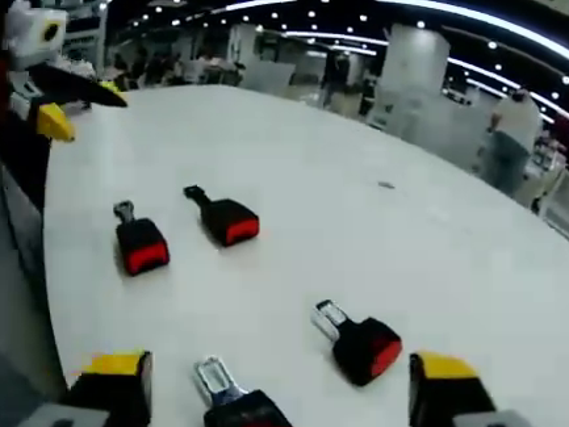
What is the distance between the camera and the point at (x=456, y=241)?
Roughly 36.9 centimetres.
Find the depth of the point at (x=200, y=422).
Roughly 13.6 centimetres.
Camera-to-point at (x=293, y=405) range?
Roughly 15.7 centimetres.
